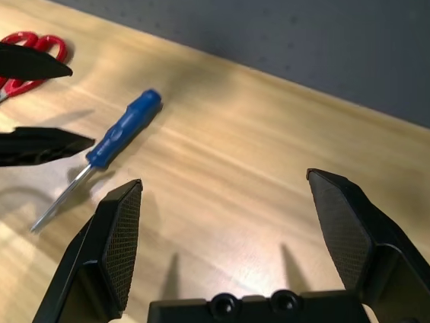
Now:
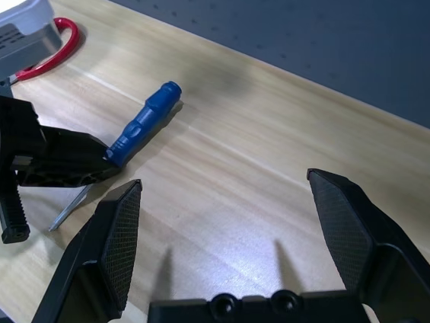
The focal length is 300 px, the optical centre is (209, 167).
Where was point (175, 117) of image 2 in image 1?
[155, 122]
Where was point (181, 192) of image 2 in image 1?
[165, 197]
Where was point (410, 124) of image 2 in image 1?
[392, 119]
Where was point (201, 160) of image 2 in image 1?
[184, 164]
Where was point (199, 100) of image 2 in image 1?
[182, 106]
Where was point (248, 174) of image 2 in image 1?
[231, 176]
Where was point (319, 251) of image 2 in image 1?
[304, 250]
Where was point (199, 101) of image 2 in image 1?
[182, 107]
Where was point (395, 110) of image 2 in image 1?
[376, 106]
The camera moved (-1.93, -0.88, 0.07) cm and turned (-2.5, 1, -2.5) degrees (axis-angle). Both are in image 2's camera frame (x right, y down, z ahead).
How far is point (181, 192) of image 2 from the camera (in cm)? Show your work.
Same point in image 1: (165, 197)
Lens distortion: small
Corrected for the turn = (165, 197) rotated by (2.5, -1, 2.5) degrees = (159, 182)
Shift in x = 159 - 181 = -22 px
Pixels from centre = 159 - 209 = -50 px
Depth = (focal length × move right - pixels from centre × move ahead) / shift = (300 × (-1.93) - (-50) × 0.07) / (-22) = (-579 - (-3.5)) / (-22) = -575.5 / (-22) = 26.2 cm
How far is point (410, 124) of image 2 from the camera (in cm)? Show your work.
Same point in image 1: (392, 119)
Lens distortion: small
Corrected for the turn = (392, 119) rotated by (2.5, -1, 2.5) degrees = (388, 114)
Shift in x = 388 - 410 = -22 px
Pixels from centre = 388 - 209 = 179 px
Depth = (focal length × move right - pixels from centre × move ahead) / shift = (300 × (-1.93) - 179 × 0.07) / (-22) = (-579 - 12.53) / (-22) = -591.53 / (-22) = 26.9 cm
